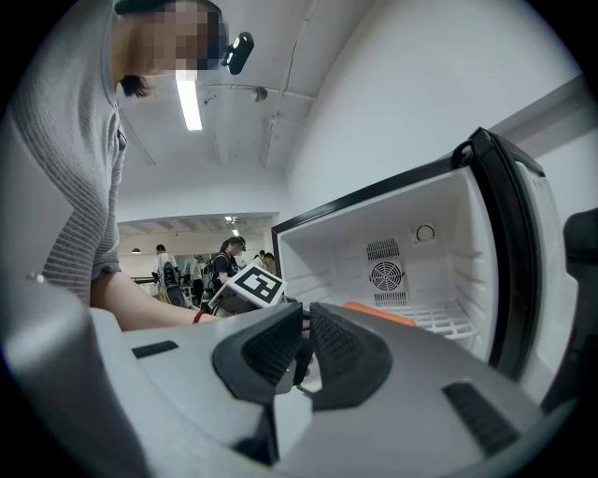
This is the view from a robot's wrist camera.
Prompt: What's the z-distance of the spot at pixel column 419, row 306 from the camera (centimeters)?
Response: 28.2cm

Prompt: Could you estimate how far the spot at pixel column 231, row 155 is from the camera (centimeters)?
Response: 261.3cm

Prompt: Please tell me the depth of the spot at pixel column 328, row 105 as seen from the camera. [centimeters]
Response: 127.8cm

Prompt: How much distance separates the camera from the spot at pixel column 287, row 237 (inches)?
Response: 13.5in

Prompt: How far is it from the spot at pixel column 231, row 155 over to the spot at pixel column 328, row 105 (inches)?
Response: 88.8in

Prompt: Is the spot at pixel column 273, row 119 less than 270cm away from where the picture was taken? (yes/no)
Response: yes

